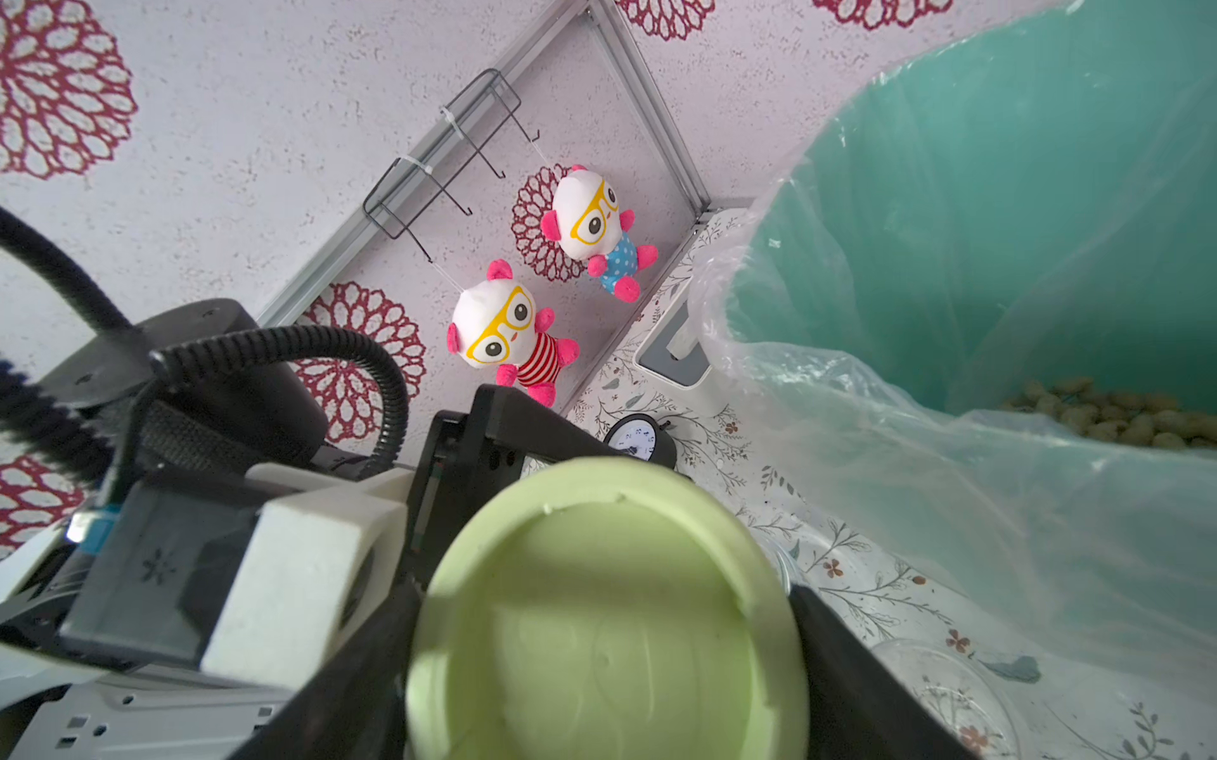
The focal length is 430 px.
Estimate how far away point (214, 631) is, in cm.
7.5
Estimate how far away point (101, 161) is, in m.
0.413
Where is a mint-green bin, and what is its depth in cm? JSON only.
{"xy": [978, 244], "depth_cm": 27.4}
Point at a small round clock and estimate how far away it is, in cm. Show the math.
Position in the image: (636, 436)
Edges: (613, 426), (676, 448)
Apparent span = √((676 - 613)² + (448 - 426)²) = 67 px
Real span ≈ 8.4 cm
Depth = focal length · real span / apparent span = 430 · 8.4 / 67 = 53.9 cm
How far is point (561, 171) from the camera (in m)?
0.667
